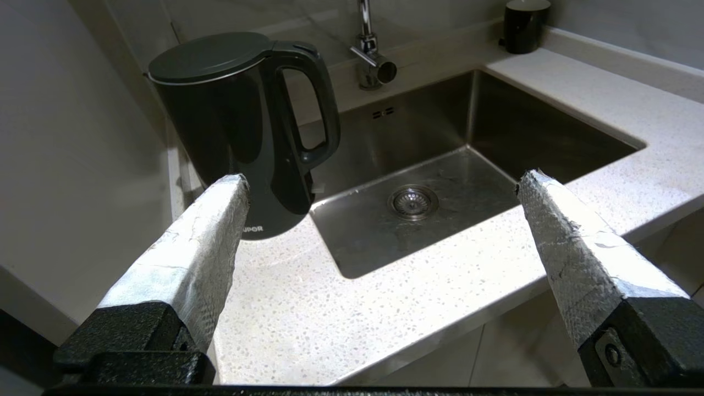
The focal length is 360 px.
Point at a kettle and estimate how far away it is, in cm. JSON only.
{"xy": [216, 76], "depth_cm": 34.1}
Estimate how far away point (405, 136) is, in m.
0.842
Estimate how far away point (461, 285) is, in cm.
39.4
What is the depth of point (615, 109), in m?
0.605
